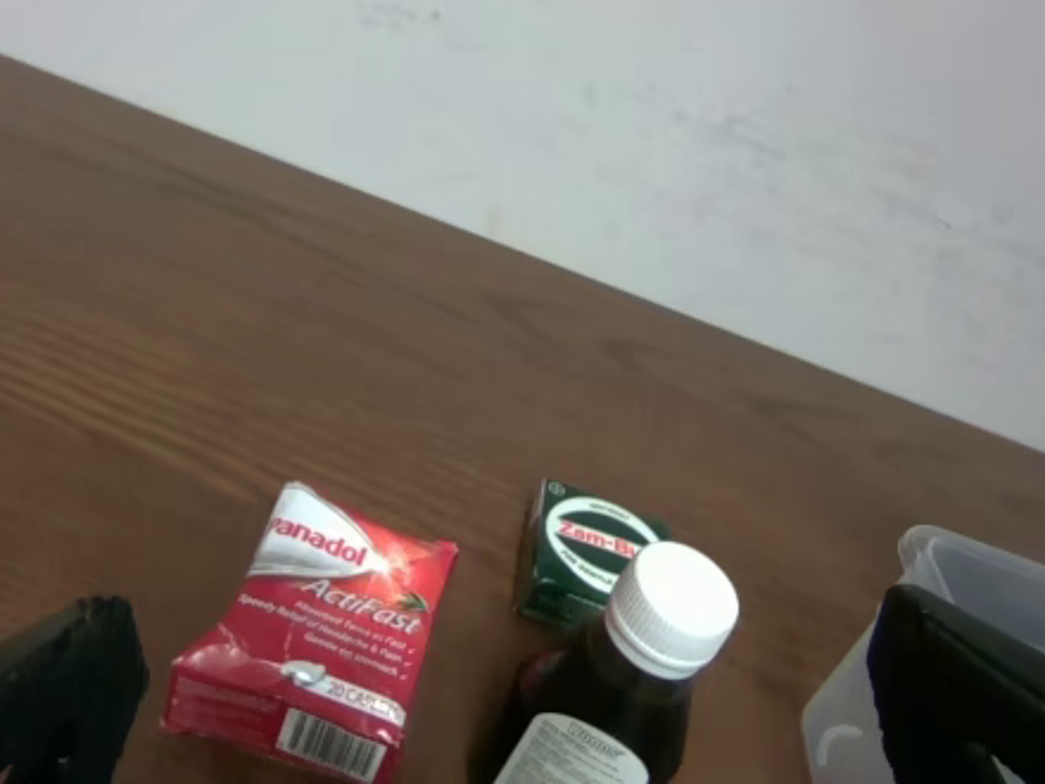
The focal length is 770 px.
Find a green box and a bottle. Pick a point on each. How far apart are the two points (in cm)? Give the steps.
Green box: pixel (585, 533), depth ~ 33.5 cm
Bottle: pixel (594, 711), depth ~ 20.6 cm
Difference in the image plane ~ 2.3 cm
Depth difference = 33.5 - 20.6 = 12.9 cm
Straight-line distance = sqrt(difference in the image plane**2 + depth difference**2) = sqrt(2.3**2 + 12.9**2) = 13.1 cm
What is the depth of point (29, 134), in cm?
53.6
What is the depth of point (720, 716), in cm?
30.9
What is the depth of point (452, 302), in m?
0.525
